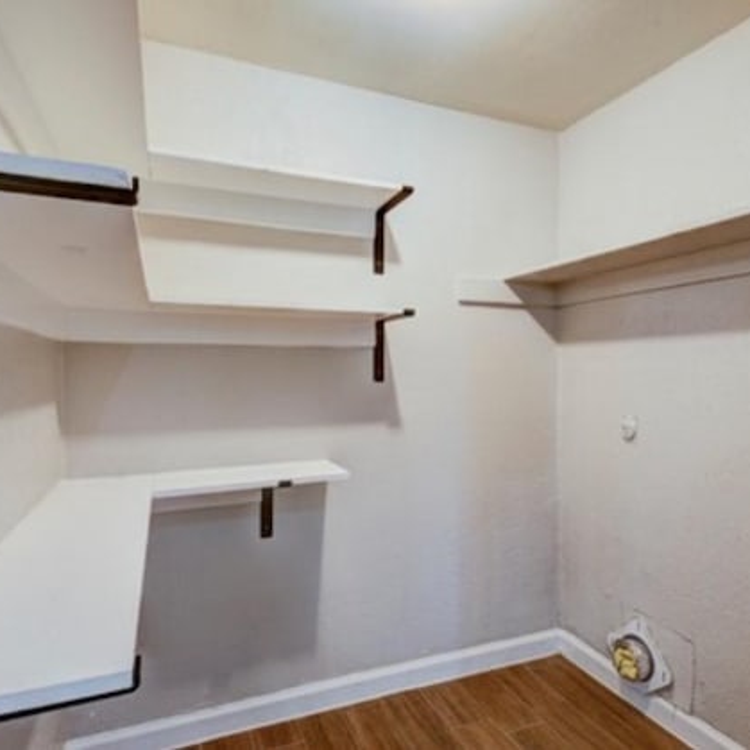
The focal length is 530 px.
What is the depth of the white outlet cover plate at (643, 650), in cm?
189.6
